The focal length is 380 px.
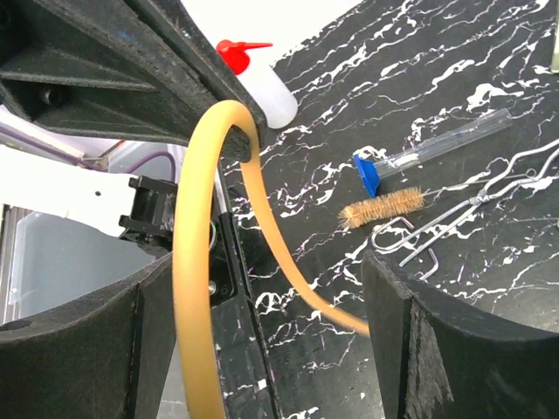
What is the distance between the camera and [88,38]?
0.370 feet

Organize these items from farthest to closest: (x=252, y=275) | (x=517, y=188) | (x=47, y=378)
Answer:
(x=252, y=275) > (x=517, y=188) > (x=47, y=378)

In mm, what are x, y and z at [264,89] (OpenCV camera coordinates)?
(-20, -160, 506)

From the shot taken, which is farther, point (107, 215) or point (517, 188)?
point (107, 215)

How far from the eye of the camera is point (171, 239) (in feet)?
1.445

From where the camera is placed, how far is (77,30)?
11.2 centimetres

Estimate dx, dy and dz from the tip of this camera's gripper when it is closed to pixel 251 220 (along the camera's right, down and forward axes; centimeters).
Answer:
(-3.7, -0.4, 38.4)

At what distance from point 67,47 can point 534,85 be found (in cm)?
45.4

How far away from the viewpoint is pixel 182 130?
0.426 feet

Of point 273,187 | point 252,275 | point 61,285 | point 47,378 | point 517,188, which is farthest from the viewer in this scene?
point 61,285

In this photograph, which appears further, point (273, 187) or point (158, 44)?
point (273, 187)

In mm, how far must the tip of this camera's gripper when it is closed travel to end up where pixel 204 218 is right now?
68

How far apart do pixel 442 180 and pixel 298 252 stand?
0.191 m

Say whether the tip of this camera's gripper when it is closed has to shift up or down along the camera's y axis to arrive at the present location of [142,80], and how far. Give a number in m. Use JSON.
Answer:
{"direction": "up", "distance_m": 0.058}

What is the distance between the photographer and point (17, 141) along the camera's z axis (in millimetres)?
664

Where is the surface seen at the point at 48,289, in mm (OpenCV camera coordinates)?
(-433, 150, 720)

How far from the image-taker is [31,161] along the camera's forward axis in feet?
1.278

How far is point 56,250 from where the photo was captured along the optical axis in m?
0.752

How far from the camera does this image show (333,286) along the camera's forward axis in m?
0.437

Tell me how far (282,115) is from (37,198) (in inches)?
12.64

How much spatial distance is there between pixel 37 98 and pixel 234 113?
7.5 centimetres

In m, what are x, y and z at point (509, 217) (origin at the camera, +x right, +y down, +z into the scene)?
(0.231, 0.008, 0.369)

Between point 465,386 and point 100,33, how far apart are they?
115mm

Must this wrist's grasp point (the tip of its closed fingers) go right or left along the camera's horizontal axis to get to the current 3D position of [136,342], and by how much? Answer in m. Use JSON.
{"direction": "left", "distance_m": 0.035}

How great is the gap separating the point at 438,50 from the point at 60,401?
1.748 ft

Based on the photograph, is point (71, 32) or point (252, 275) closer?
point (71, 32)

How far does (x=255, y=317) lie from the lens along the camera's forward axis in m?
0.479
